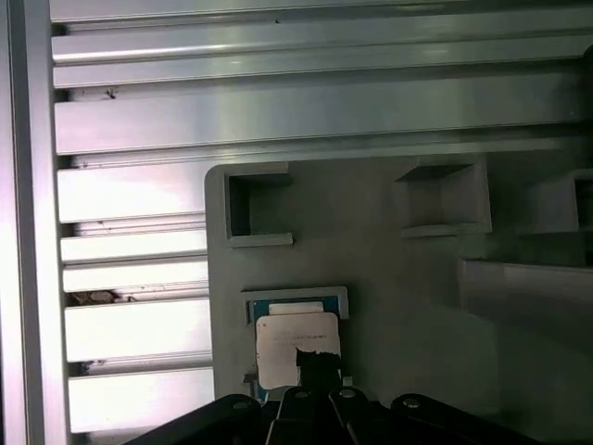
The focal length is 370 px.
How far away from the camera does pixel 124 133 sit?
21.4 cm

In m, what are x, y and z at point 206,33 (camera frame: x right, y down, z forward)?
(-0.053, -0.115, 0.217)

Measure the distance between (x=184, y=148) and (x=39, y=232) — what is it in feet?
0.317

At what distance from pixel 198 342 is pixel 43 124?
0.157 m

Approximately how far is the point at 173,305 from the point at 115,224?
0.058 m

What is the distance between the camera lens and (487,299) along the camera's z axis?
184 millimetres

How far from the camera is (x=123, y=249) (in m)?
0.211

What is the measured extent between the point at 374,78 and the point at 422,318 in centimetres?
14.3

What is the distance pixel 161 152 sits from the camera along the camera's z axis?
21.5 centimetres

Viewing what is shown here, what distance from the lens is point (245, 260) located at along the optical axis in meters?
0.205

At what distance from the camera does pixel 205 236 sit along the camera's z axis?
21.1 cm

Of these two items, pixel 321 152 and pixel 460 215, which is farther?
pixel 321 152

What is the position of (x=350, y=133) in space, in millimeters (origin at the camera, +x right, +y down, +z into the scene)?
(33, -55, 216)

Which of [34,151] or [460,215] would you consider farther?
[34,151]

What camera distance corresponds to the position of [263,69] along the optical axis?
0.217 m

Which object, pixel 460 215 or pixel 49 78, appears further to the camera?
pixel 49 78

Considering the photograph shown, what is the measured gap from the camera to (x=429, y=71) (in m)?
0.220

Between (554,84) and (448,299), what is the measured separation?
0.146 meters

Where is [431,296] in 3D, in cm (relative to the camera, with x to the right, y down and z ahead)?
(7.7, 3.9, 20.7)

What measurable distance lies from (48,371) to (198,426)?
0.160 metres

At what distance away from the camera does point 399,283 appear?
207mm
